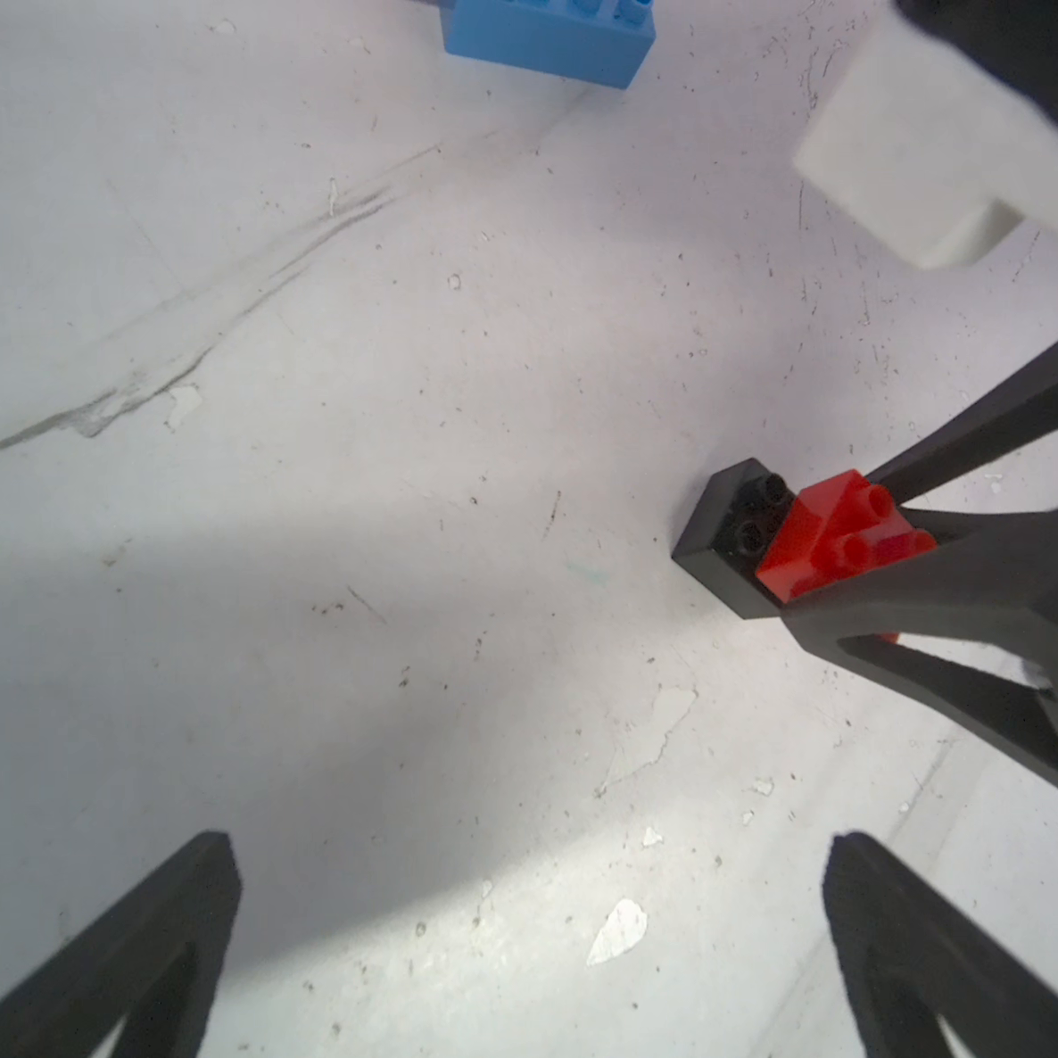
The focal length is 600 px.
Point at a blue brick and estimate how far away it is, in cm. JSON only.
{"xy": [580, 38], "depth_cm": 18.4}
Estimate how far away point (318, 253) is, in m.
0.157
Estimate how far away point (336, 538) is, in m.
0.147
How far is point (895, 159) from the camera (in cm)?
7.5
